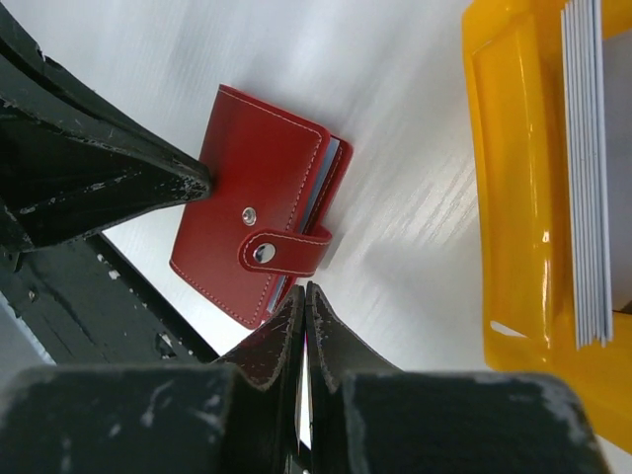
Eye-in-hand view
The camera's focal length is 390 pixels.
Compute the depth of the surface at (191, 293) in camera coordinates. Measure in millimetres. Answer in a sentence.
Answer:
The z-distance from the camera to the surface at (191, 293) is 240 mm.
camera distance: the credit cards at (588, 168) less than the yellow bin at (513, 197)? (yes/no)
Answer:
Yes.
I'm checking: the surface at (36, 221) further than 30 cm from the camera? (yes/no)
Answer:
No.
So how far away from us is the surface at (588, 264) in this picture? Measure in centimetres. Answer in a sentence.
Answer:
The distance between the lens and the surface at (588, 264) is 9.3 cm.
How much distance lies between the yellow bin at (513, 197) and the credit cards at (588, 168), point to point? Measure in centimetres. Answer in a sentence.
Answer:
Between the yellow bin at (513, 197) and the credit cards at (588, 168), the distance is 2.5 cm.
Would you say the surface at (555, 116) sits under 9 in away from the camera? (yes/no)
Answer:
Yes.
